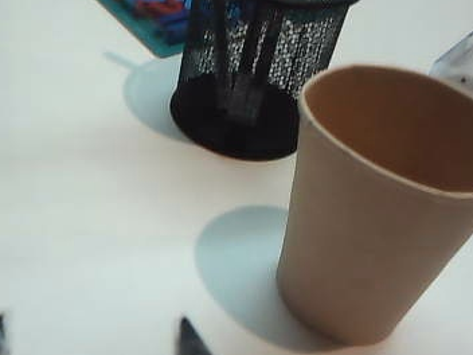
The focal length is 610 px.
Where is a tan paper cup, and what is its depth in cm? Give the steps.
Position in the image: (405, 162)
Opposite edges: (279, 286), (454, 88)
Size in pixels = √((454 - 279)² + (286 - 88)²) = 264 px
Actual size ≈ 10.7 cm
Distance = focal length × actual size / size in pixels = 610 × 10.7 / 264 = 24.7 cm
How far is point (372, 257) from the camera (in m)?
0.21
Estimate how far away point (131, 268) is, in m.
0.27
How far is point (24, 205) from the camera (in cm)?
29.0
